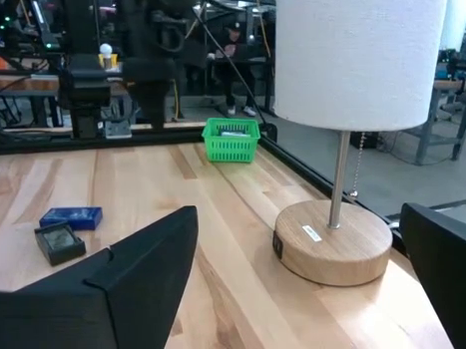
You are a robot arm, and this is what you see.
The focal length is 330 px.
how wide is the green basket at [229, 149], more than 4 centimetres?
Yes.
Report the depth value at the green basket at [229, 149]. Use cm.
About 64.2 centimetres.
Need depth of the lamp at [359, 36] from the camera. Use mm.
250 millimetres.
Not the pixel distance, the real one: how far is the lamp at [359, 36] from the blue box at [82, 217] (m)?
Close to 0.376 metres.
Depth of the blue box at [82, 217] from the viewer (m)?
Its depth is about 0.400 metres.
